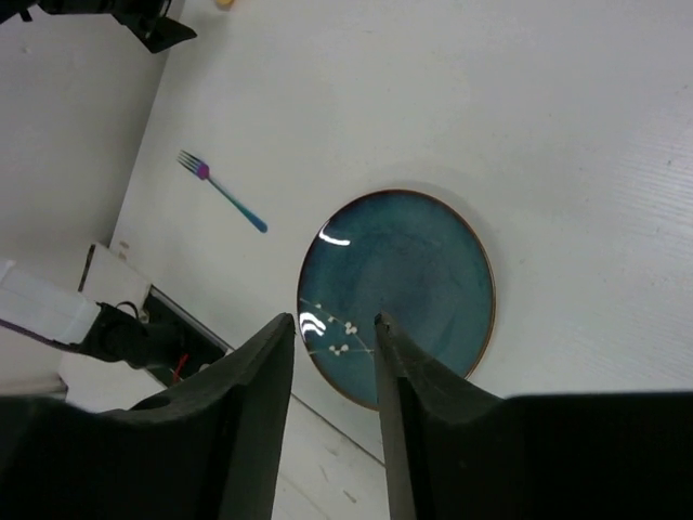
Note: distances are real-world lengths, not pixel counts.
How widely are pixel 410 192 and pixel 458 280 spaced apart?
9.8cm

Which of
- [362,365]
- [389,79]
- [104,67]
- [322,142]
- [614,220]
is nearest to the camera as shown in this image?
[614,220]

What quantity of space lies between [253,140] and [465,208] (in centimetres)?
31.4

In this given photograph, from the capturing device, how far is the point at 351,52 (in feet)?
1.636

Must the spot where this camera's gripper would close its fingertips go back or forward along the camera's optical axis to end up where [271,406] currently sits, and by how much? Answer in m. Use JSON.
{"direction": "back", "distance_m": 0.047}

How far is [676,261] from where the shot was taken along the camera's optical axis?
0.314 m

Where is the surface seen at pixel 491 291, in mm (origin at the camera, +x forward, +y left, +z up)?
(362, -121, -24)

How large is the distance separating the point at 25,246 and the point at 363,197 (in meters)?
0.606

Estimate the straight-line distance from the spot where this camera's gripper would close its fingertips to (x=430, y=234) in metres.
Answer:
0.269

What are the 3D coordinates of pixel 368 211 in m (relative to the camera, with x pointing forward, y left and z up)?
(0.438, -0.021, 0.052)

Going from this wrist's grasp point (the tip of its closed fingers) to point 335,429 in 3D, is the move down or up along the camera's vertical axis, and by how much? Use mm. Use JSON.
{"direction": "down", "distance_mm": 162}

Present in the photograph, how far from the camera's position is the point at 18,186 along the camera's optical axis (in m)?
0.654

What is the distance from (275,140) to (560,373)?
1.380ft

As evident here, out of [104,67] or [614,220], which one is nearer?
[614,220]

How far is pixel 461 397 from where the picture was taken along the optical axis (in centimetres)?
7.4

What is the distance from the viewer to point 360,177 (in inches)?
18.77

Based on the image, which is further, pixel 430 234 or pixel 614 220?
pixel 430 234

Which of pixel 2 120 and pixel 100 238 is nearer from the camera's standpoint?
pixel 2 120

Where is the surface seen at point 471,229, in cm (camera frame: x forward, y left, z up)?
(37.8, -10.9, 3.0)

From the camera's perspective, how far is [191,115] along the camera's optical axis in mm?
659

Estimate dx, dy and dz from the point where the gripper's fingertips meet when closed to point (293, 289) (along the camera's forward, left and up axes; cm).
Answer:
(36.6, 6.0, -1.3)

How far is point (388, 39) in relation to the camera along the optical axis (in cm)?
47.2

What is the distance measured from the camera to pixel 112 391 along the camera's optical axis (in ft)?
2.335

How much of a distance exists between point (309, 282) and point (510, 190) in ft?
0.739

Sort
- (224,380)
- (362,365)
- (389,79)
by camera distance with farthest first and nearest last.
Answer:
(389,79) > (362,365) > (224,380)

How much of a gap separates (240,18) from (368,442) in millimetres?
595

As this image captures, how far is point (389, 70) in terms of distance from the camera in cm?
46.8
